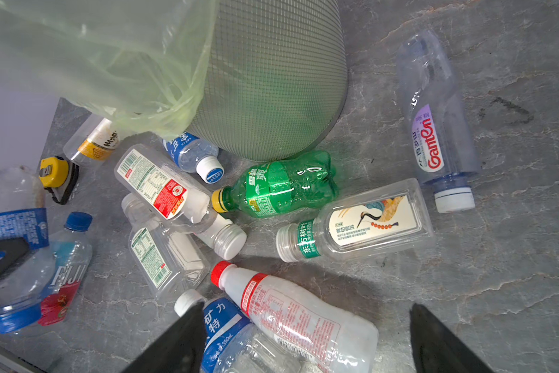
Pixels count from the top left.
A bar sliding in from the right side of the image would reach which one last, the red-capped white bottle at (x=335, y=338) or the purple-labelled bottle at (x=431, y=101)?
The red-capped white bottle.
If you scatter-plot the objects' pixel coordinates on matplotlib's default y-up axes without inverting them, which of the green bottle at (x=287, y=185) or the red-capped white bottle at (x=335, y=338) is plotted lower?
The green bottle.
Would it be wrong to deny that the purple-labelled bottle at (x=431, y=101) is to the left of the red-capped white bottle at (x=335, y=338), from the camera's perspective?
No.
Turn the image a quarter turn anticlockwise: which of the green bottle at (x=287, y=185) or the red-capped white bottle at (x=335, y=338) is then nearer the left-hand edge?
The green bottle.
